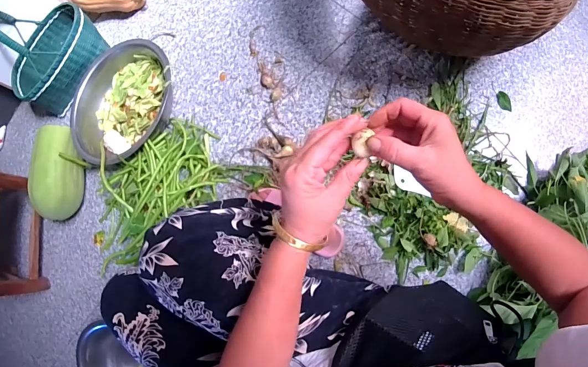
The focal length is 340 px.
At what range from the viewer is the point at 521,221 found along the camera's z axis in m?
0.265

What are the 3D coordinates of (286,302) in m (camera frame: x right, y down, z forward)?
(-0.008, 0.115, 0.315)

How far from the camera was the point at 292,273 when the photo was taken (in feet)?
1.037

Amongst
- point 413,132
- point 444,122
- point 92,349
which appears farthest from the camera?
point 92,349

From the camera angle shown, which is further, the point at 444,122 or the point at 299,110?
the point at 299,110

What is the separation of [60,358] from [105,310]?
78.2 cm

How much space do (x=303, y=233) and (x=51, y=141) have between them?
2.479ft

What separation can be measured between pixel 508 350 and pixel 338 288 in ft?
0.704

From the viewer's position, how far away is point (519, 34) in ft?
1.376

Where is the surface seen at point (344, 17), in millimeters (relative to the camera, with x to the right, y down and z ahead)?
(123, -415, 772)

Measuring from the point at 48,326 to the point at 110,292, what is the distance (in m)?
0.784

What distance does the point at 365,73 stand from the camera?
0.747 metres

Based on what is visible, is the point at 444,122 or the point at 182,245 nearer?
the point at 444,122

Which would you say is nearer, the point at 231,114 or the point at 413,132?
the point at 413,132

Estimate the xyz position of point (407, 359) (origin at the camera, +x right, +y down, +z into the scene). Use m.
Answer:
(0.106, 0.167, 0.277)

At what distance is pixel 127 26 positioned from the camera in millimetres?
884

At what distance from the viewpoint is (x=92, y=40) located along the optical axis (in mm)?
791

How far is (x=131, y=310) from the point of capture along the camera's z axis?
0.359 metres

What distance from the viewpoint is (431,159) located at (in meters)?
0.279

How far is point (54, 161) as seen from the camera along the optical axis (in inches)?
27.79

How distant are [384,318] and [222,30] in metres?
0.793

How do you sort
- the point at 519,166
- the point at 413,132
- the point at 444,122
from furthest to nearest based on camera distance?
the point at 519,166, the point at 413,132, the point at 444,122

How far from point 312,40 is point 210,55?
0.874ft
